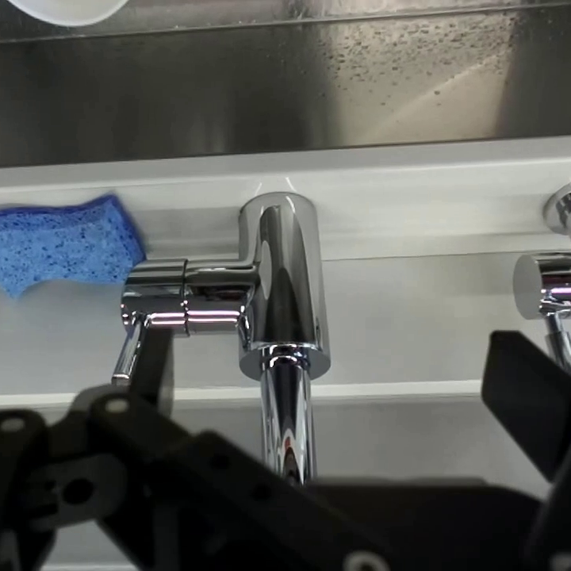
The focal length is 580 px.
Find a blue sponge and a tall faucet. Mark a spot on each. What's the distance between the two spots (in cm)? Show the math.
Blue sponge: pixel (32, 244), depth ≈ 38.9 cm
Tall faucet: pixel (250, 294), depth ≈ 34.1 cm
Offset in the image plane ≈ 14.7 cm
Depth offset = 38.9 - 34.1 = 4.8 cm
Straight-line distance = √(offset in the image plane² + depth offset²) = √(14.7² + 4.8²) = 15.5 cm
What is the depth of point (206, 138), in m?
0.41
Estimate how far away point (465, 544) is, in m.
0.08
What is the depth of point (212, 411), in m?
0.39
